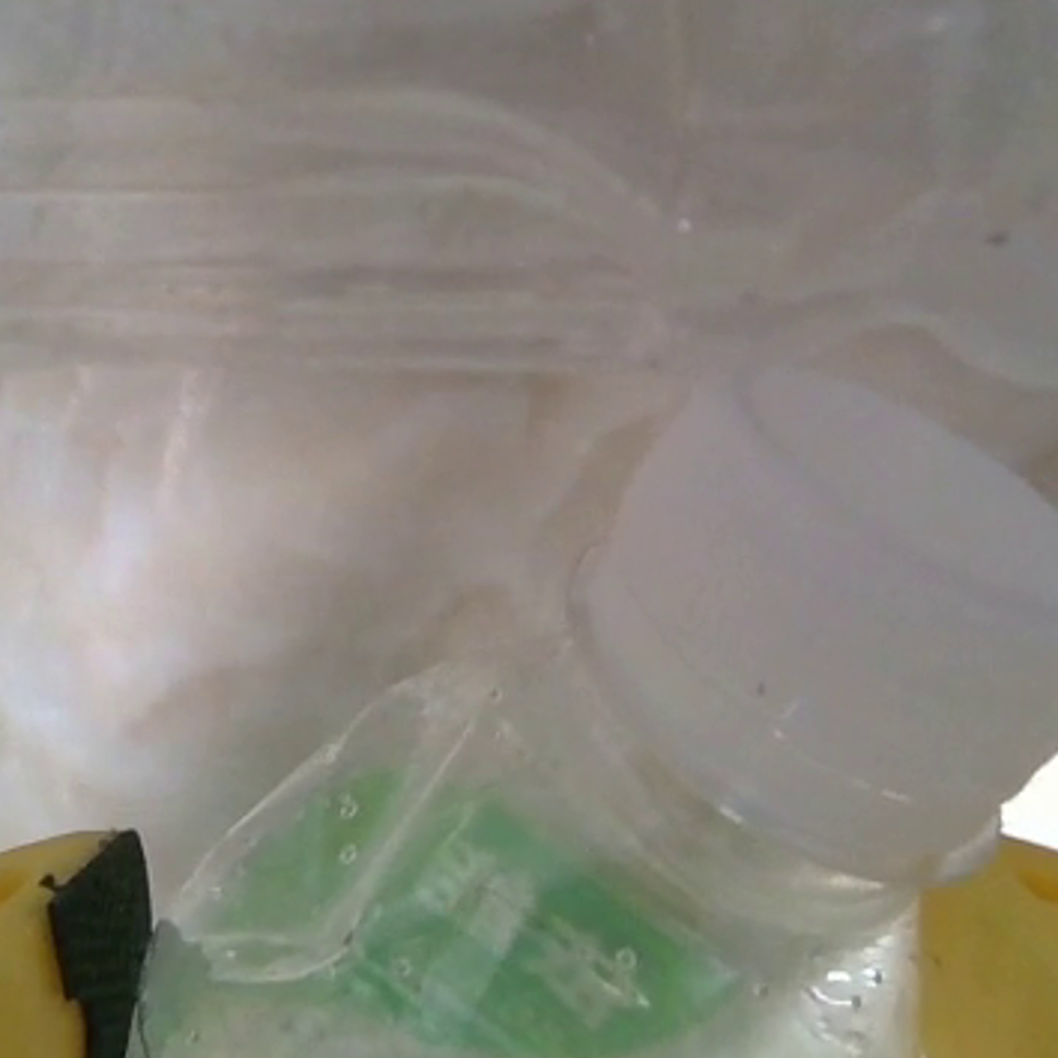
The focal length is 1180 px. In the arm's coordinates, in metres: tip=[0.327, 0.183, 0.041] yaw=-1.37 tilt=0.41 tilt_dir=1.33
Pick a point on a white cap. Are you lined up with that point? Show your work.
White cap: at (853, 626)
Going straight down, the gripper lands at: (525, 890)
Error right in the picture ≈ 0.023 m
Error up in the picture ≈ 0.021 m
Picture right, in the arm's axes = (cos(yaw), sin(yaw)) = (cos(-1.37), sin(-1.37)) = (0.199, -0.980)
Picture up, in the arm's axes = (-sin(yaw), cos(yaw)) = (0.980, 0.199)
Move = error right * picture right + error up * picture up = 0.023 * (0.199, -0.980) + 0.021 * (0.980, 0.199) = (0.025, -0.018) m
Target = tip + move = (0.327, 0.183) + (0.025, -0.018) = (0.352, 0.165) m
Length of the move = sqrt(0.025^2 + (-0.018)^2) = 0.031 m
Lined up (within 0.02 m)? 0.031 >= 0.02, so no
